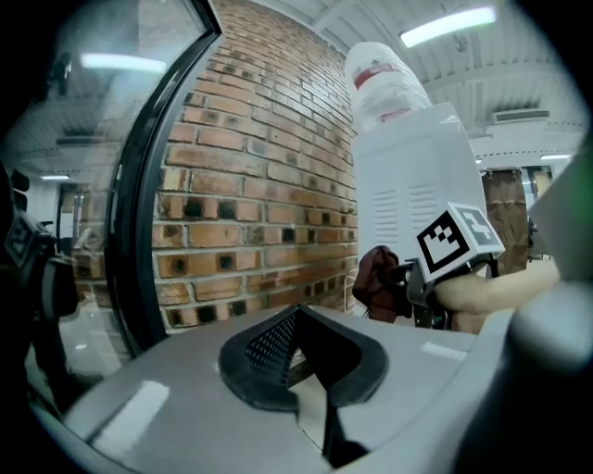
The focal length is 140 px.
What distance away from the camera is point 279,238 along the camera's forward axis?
376 millimetres

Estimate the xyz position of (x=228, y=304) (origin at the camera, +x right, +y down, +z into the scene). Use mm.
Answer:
(-158, 161, 293)

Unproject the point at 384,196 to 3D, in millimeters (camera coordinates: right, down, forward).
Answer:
(199, -88, 274)

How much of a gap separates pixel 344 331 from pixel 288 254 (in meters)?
0.331

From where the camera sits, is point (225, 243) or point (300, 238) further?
point (300, 238)

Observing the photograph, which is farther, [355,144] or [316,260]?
[316,260]

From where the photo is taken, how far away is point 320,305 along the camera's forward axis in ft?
1.527

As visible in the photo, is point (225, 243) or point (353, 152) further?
point (353, 152)

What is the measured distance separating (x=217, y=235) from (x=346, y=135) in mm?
731

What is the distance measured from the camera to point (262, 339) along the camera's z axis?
0.213ft

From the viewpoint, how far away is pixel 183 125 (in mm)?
223

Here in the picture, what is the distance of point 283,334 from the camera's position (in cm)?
8.1

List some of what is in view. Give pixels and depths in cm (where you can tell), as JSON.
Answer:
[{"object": "cloth", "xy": [372, 279], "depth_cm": 24.0}, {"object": "bottle", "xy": [385, 79]}]

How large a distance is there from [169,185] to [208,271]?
204 millimetres

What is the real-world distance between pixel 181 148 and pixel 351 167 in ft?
2.119

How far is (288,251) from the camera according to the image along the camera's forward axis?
0.393 metres

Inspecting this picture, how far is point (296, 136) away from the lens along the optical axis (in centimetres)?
41.1

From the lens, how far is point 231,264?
0.302 m
